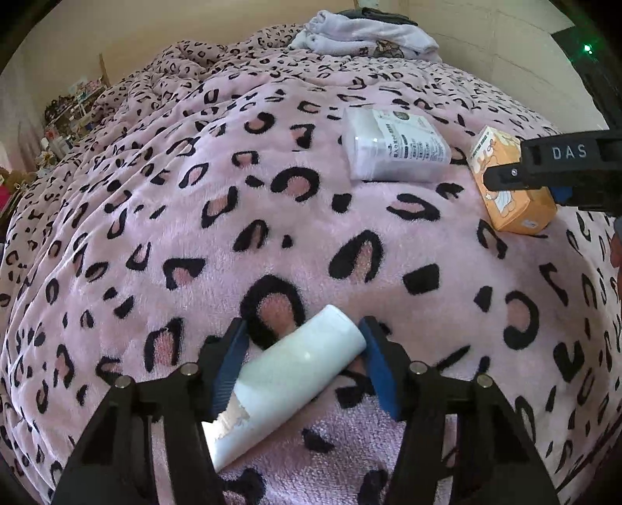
What distance separates pixel (396, 142) from the camera?
A. 6.7cm B. 14.3cm
B. 14.3cm
camera to pixel (284, 331) longer than camera to pixel (282, 150)?
A. Yes B. No
B. No
If you measured from the camera, would pixel (234, 101) or pixel (409, 436) be closer?
A. pixel (409, 436) B. pixel (234, 101)
A. pixel (409, 436)
